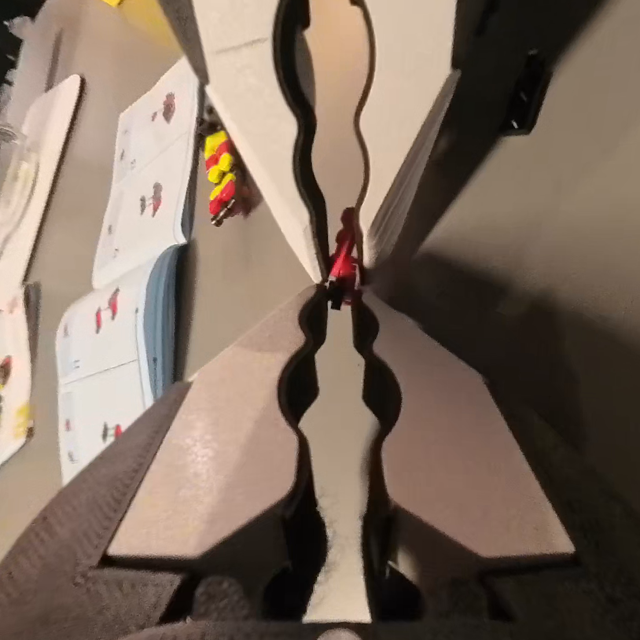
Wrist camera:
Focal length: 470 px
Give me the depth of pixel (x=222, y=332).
8.3 inches
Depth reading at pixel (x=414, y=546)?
2.7 inches
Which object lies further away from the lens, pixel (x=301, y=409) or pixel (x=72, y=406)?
pixel (x=72, y=406)
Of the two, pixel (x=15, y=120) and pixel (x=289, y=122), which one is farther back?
pixel (x=15, y=120)
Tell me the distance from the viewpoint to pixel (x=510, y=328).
4.8 inches
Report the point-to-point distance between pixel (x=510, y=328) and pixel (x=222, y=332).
5.1 inches
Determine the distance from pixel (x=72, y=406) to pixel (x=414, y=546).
9.8 inches
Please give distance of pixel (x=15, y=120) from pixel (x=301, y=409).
26.7 inches
